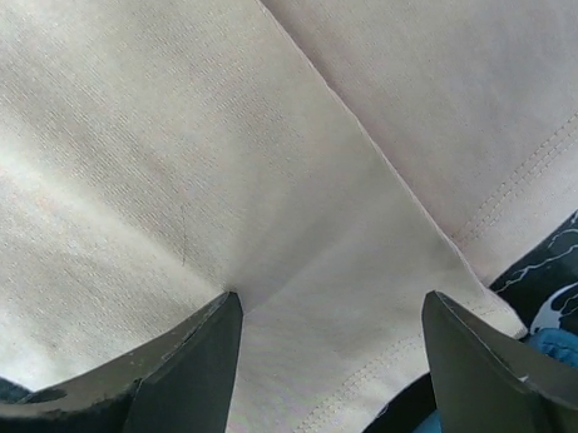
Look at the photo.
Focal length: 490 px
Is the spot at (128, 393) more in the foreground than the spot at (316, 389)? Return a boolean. True
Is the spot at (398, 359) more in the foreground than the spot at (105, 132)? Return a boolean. False
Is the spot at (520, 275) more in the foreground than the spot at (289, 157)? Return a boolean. False
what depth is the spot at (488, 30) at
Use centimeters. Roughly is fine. 12 centimetres.
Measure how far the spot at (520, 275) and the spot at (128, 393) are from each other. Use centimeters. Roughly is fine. 14 centimetres.
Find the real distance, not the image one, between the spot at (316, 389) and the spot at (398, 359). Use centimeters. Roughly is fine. 3 centimetres.
